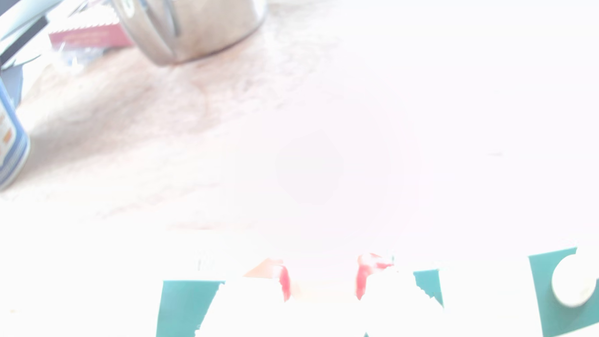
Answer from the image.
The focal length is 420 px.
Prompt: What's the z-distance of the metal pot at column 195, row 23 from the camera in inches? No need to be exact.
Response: About 10 inches.

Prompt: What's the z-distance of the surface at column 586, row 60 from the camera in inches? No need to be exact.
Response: About 8 inches.

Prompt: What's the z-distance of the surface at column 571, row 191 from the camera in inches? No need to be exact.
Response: About 6 inches.

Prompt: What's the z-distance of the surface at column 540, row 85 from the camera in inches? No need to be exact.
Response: About 8 inches.

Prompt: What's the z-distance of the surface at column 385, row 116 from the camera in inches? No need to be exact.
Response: About 8 inches.

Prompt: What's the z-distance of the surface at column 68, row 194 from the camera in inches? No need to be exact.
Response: About 8 inches.

